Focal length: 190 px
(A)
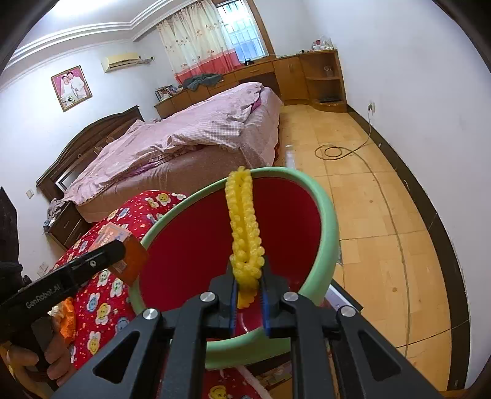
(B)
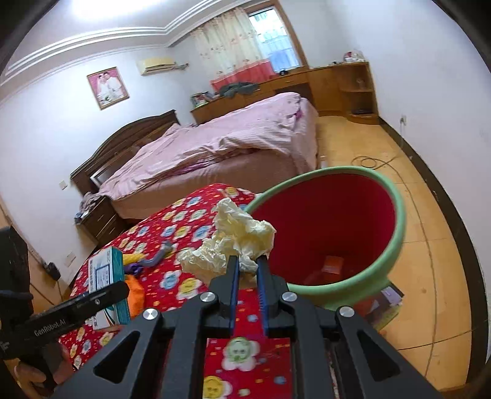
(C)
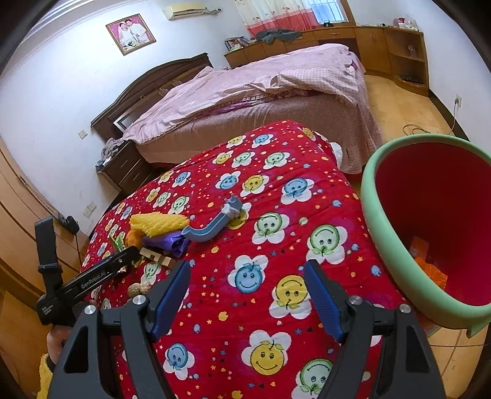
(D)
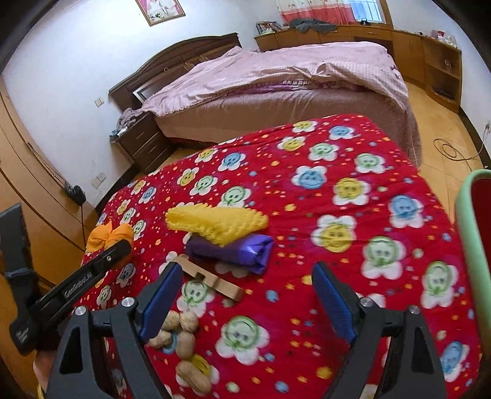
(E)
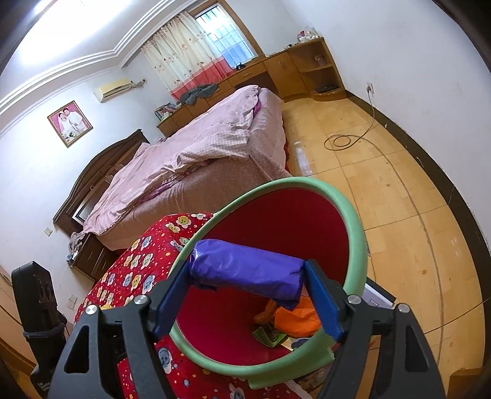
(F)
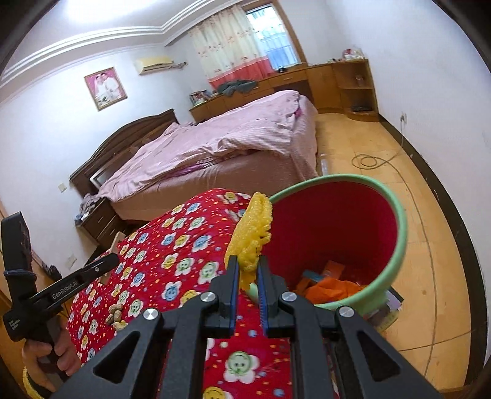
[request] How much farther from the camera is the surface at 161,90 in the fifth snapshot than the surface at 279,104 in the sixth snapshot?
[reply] 1.60 meters
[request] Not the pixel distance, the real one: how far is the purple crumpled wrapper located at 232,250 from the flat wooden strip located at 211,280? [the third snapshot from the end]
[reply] 0.03 meters
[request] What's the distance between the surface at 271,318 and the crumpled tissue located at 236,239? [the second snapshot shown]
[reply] 0.07 meters
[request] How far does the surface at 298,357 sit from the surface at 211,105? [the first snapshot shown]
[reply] 1.68 meters
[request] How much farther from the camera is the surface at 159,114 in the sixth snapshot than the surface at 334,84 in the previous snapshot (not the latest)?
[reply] 0.82 meters
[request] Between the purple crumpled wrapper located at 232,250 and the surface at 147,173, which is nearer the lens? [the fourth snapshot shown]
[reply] the purple crumpled wrapper located at 232,250
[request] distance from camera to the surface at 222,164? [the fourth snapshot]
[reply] 0.26 meters
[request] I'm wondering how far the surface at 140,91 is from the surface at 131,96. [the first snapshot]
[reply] 0.29 meters
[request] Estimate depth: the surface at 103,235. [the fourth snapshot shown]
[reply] 0.18 meters
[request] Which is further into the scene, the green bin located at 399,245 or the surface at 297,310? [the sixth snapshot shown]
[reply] the green bin located at 399,245
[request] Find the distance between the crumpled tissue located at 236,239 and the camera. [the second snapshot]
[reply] 0.13 meters
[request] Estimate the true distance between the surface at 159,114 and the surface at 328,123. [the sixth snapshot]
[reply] 2.62 meters
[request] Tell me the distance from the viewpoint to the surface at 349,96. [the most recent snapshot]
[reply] 1.90 meters
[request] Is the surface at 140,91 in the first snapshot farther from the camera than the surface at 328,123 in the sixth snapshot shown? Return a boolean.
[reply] true
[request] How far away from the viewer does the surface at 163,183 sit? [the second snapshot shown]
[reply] 1.17 meters
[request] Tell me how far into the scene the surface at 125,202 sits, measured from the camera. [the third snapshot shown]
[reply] 0.40 meters
